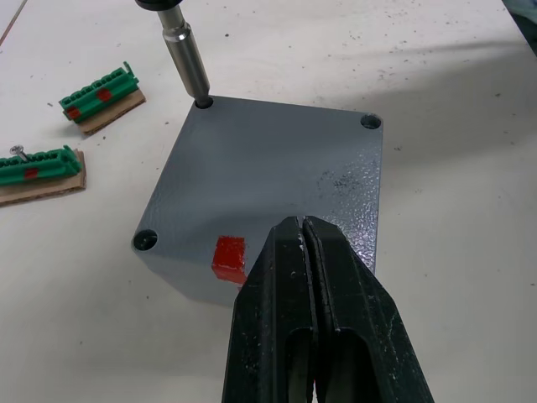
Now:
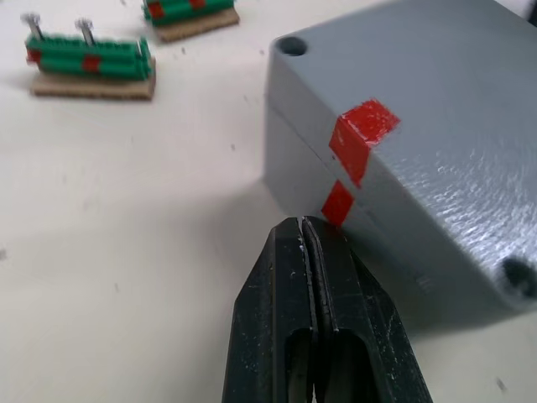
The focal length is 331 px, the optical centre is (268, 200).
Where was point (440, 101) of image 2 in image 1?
[240, 186]
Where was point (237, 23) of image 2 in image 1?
[144, 101]
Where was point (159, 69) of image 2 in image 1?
[87, 159]
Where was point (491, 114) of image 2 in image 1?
[272, 188]
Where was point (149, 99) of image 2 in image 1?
[83, 188]
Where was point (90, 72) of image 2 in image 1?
[32, 180]
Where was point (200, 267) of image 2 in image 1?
[139, 314]
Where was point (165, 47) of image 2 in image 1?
[89, 138]
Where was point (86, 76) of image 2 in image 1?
[30, 182]
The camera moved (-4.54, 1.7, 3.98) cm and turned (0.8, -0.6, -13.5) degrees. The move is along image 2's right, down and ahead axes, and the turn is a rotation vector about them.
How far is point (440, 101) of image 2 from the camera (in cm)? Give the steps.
Same point in image 1: (240, 186)
Lens distortion: small
Corrected for the turn = (240, 186) rotated by (-0.8, 0.6, 13.5) degrees = (247, 185)
Parallax in x = 247 - 440 = -193 px
Pixels from centre = 247 - 268 = -21 px
Depth = (focal length * move right - pixels from centre * move ahead) / parallax = (331 * (-4.54) - (-21) * 3.98) / (-193) = (-1502.74 - (-83.58)) / (-193) = -1419.16 / (-193) = 7.4 cm
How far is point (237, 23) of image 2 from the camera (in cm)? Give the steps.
Same point in image 1: (144, 101)
Lens distortion: small
Corrected for the turn = (144, 101) rotated by (-0.8, 0.6, 13.5) degrees = (174, 81)
Parallax in x = 174 - 237 = -63 px
Pixels from centre = 174 - 268 = -94 px
Depth = (focal length * move right - pixels from centre * move ahead) / parallax = (331 * (-4.54) - (-94) * 3.98) / (-63) = (-1502.74 - (-374.12)) / (-63) = -1128.62 / (-63) = 17.9 cm
